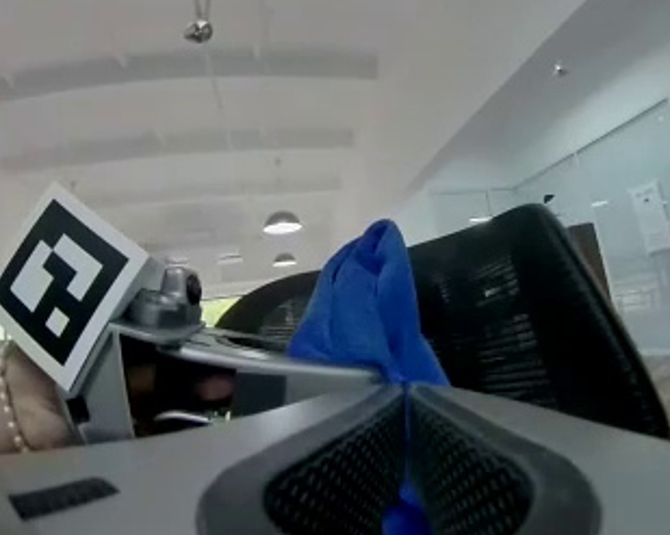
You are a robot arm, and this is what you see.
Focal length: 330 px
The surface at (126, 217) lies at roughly 5753 mm from the camera.
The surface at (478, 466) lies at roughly 72 mm from the camera.
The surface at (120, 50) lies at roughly 2780 mm from the camera.
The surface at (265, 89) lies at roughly 3512 mm from the camera.
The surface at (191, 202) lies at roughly 5695 mm from the camera.
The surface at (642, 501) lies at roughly 39 mm from the camera.
